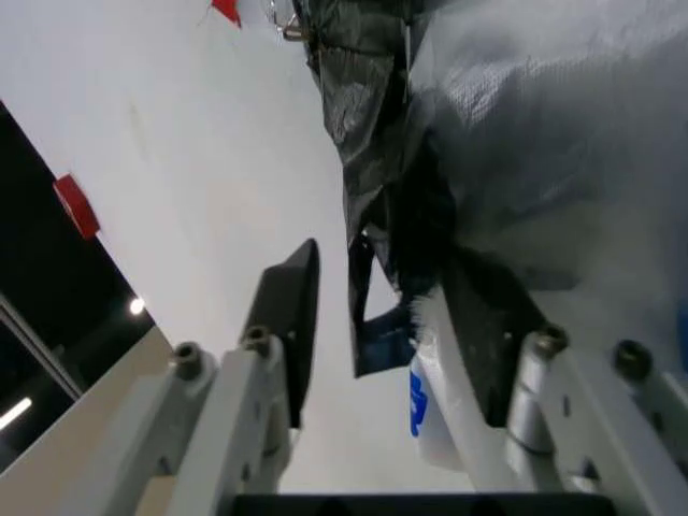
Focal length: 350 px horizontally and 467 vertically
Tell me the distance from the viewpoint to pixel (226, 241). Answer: Measured from the camera, pixel (226, 241) is 34.8 cm away.
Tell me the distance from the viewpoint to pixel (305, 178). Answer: Measured from the camera, pixel (305, 178) is 21.2 cm away.
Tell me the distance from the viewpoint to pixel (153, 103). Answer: Measured from the camera, pixel (153, 103) is 33.8 cm away.
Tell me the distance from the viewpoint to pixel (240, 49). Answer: Measured from the camera, pixel (240, 49) is 20.7 cm away.
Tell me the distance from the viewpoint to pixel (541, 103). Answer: Measured from the camera, pixel (541, 103) is 9.4 cm away.
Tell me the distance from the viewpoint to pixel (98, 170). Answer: Measured from the camera, pixel (98, 170) is 61.0 cm away.
